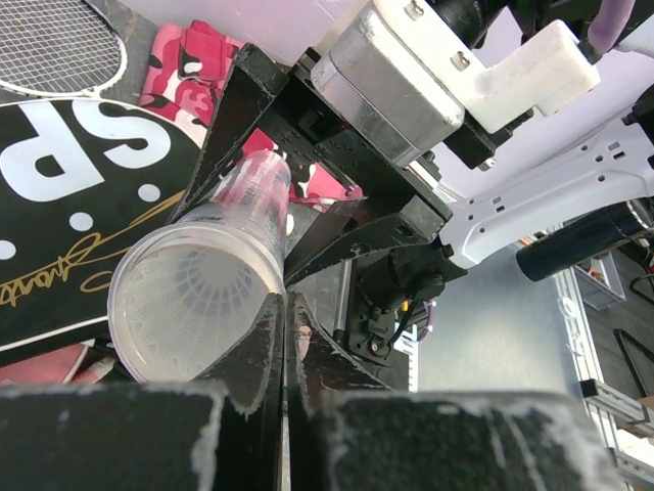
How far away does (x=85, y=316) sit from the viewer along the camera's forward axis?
33.2 centimetres

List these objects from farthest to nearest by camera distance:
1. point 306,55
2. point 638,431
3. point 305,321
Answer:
point 638,431 > point 306,55 > point 305,321

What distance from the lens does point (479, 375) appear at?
656mm

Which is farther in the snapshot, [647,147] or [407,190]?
[647,147]

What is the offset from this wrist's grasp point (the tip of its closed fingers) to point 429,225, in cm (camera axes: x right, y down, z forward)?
(5.8, -2.8, 4.7)

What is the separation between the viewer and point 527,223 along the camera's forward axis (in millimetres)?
444

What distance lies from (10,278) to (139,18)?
1.444ft

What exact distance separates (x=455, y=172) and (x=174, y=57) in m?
0.520

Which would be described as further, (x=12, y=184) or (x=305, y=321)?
(x=12, y=184)

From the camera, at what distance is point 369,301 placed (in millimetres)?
570

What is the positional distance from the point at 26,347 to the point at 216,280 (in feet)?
0.693

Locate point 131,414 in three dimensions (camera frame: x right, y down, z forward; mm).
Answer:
(-14, 12, 31)

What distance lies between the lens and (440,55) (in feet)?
0.404

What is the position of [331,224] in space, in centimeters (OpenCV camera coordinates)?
(0.2, -1.2, 24.8)

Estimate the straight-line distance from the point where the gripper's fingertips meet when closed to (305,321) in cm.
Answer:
3.7

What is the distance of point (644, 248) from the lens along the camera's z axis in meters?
3.945

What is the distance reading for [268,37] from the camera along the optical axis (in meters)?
0.659

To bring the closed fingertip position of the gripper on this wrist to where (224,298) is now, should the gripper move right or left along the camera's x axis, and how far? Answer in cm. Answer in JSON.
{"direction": "left", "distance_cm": 3.1}

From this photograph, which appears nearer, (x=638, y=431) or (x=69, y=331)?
(x=69, y=331)

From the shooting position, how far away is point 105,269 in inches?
14.33

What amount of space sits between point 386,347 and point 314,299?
10.7 centimetres

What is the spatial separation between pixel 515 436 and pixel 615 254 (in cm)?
428.8

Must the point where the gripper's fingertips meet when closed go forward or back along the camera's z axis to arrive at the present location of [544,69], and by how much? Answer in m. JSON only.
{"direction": "back", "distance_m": 0.031}

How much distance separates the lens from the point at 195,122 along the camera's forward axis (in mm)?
528

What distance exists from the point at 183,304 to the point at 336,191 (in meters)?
0.460

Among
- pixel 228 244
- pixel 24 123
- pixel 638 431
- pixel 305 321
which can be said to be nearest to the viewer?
pixel 305 321

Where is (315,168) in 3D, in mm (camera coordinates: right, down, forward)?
(-17, -106, 607)
